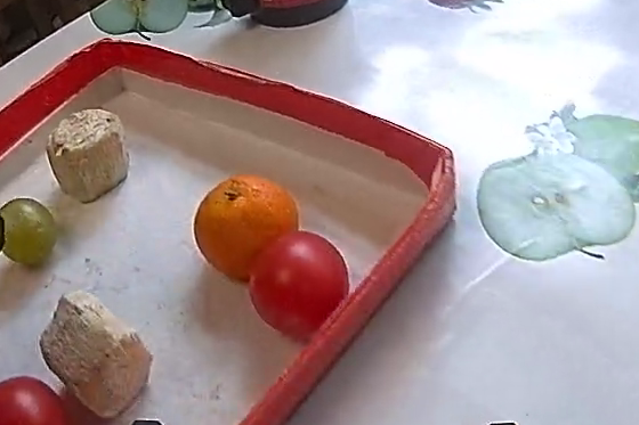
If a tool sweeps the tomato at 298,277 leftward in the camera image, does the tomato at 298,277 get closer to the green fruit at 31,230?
yes
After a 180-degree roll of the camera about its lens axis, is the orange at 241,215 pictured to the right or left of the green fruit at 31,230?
left
